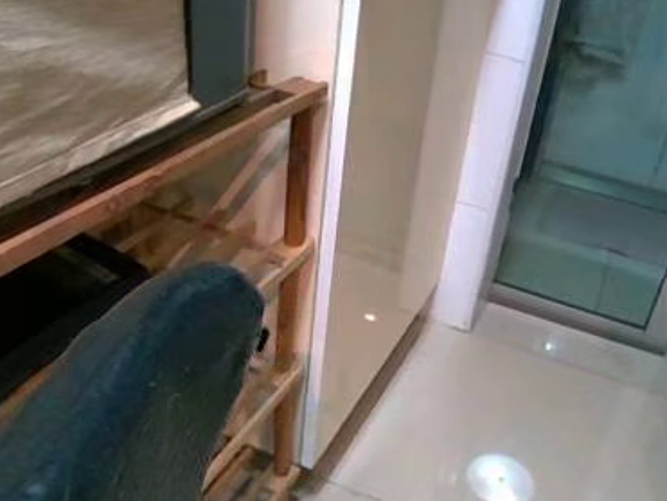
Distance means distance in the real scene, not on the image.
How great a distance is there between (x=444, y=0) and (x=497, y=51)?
0.842 ft

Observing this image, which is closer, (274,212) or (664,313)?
(274,212)

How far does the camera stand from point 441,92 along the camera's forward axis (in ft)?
3.24

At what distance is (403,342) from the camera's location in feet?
4.28

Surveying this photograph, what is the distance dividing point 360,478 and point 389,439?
8.8 centimetres

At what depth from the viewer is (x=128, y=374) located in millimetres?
71

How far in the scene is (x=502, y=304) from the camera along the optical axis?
1439mm

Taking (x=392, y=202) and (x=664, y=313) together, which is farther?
(x=664, y=313)

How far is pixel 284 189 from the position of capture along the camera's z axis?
0.78 metres

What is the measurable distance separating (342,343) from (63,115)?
1.823 ft

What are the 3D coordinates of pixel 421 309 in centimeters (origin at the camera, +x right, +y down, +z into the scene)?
(16.6, 11.0, 136.1)

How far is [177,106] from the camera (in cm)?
53.6

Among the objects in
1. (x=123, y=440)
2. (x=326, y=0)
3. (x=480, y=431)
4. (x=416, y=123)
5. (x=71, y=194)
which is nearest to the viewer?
(x=123, y=440)

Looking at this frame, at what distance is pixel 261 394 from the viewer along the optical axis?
2.799ft

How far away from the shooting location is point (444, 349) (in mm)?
1310

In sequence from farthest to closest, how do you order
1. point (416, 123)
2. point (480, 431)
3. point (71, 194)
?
point (480, 431) → point (416, 123) → point (71, 194)

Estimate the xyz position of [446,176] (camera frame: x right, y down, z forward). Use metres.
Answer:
(0.179, -0.117, 1.138)

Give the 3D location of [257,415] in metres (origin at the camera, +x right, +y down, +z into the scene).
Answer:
(-0.082, 0.184, 0.834)

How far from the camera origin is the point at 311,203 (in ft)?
2.59

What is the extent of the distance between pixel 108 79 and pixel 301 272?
0.40 metres

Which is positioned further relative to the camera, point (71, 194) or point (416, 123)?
point (416, 123)

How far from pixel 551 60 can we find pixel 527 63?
0.17m
